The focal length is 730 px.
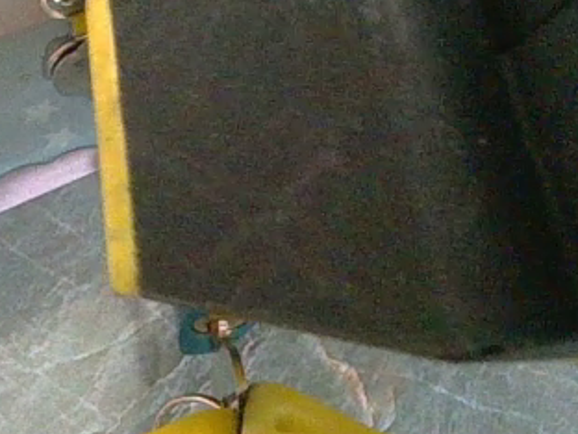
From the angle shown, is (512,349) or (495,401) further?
(495,401)

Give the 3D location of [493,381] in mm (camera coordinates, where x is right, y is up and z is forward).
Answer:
(41, -33, 153)

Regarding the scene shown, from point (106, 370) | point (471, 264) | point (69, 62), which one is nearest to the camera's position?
point (471, 264)

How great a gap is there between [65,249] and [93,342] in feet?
0.066

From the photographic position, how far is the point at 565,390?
0.509ft

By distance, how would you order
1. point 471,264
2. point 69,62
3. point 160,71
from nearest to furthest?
point 471,264 < point 160,71 < point 69,62

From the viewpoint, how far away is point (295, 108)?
0.169 feet

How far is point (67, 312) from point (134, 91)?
0.285 feet

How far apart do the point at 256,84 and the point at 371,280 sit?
0.058 feet

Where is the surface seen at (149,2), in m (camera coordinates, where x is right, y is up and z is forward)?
(-0.013, 0.020, 0.065)

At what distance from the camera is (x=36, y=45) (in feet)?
0.334

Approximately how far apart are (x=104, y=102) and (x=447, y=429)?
0.105 m

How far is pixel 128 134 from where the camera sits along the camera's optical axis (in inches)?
2.63

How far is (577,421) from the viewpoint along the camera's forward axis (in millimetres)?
153

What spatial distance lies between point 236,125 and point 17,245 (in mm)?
104

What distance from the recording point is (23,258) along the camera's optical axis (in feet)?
0.476

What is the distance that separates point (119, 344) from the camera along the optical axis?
5.60 inches

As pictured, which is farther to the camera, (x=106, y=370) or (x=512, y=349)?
(x=106, y=370)

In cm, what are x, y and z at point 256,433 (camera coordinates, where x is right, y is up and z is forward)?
(-0.4, -2.2, 7.7)

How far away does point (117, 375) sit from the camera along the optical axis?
0.459ft

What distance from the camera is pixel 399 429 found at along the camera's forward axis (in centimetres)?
14.6

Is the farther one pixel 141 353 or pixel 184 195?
pixel 141 353
